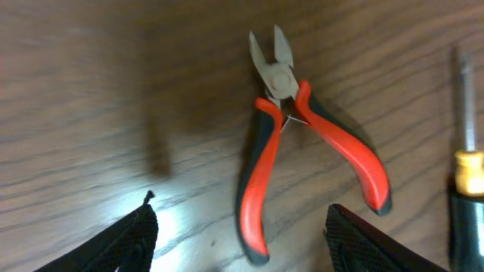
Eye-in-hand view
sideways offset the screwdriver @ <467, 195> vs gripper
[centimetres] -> It's 12.1 centimetres right.
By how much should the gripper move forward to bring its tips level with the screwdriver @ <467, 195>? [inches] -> 1.3 inches along the approach axis.
